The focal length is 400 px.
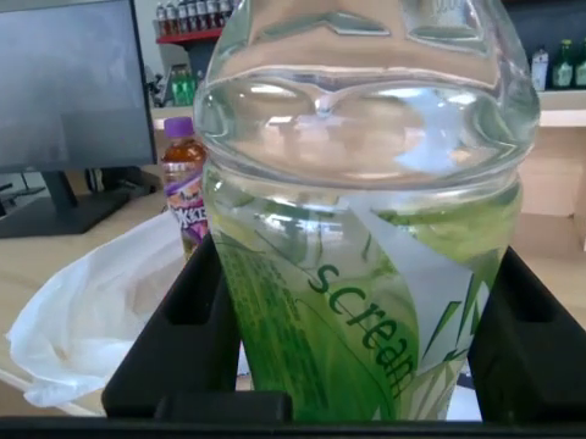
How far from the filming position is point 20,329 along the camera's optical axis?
37.7 cm

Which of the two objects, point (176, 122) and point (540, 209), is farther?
point (540, 209)

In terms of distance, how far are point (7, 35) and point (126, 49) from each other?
240 millimetres

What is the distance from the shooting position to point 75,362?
36.6cm

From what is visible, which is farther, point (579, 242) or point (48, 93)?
point (48, 93)

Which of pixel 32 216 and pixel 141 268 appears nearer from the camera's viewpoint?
pixel 141 268

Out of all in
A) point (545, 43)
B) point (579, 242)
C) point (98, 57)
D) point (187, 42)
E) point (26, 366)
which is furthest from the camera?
point (187, 42)

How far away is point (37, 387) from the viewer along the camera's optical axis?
1.138ft

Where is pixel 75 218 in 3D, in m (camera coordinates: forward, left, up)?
(0.814, 0.428, 0.001)

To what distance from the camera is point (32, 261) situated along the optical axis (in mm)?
690

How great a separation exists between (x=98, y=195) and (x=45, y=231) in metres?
0.156

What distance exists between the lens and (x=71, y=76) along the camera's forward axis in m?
0.737

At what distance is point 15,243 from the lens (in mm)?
772

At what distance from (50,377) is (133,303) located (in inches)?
6.06

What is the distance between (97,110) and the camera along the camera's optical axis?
2.427 feet

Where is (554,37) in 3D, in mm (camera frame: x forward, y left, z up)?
(1704, -1170, 817)

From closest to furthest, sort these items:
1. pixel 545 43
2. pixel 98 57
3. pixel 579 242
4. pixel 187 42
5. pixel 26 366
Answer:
1. pixel 26 366
2. pixel 579 242
3. pixel 98 57
4. pixel 545 43
5. pixel 187 42

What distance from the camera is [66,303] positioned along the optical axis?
416 millimetres

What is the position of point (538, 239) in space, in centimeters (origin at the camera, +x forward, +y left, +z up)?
(51.7, -33.1, -2.7)

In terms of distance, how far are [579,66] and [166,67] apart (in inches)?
80.61

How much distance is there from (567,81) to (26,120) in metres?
1.902

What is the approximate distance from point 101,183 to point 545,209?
903mm

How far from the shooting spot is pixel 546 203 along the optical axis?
572 mm
